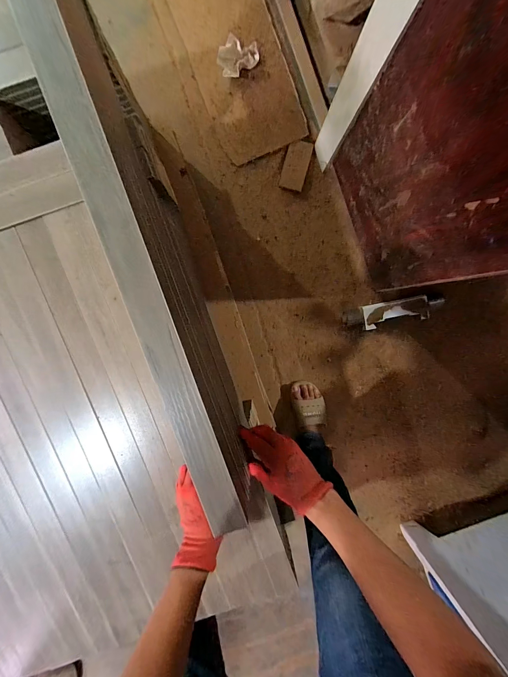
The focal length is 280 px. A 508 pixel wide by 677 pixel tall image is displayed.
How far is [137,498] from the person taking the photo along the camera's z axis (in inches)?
19.80

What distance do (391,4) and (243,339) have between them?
673mm

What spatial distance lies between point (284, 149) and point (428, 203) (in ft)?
1.686

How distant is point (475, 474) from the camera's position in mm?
1025

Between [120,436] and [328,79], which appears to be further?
[328,79]

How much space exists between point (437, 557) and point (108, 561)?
0.940m

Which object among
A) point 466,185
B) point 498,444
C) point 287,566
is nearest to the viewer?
point 466,185

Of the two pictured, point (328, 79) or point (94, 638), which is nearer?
point (94, 638)

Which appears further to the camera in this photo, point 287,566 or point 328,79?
point 328,79

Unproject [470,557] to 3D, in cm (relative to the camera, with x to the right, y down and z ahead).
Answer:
(64.7, 65.5, 82.4)

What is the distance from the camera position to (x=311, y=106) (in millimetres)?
832

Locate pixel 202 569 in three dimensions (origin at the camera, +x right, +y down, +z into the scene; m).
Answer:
(-0.075, 0.336, 0.401)

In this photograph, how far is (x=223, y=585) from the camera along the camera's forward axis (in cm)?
52.0

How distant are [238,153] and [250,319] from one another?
0.508 meters

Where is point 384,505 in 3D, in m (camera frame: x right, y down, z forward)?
(0.472, 0.607, 1.002)

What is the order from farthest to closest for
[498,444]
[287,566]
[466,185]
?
[498,444], [287,566], [466,185]

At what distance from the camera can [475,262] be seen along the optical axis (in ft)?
1.492

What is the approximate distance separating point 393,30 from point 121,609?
1111 mm

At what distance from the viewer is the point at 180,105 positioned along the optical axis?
820 millimetres

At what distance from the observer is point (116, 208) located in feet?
0.972

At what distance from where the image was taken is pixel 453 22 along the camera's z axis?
0.357 meters

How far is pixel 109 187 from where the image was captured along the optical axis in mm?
292

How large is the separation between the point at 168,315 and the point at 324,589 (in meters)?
0.528
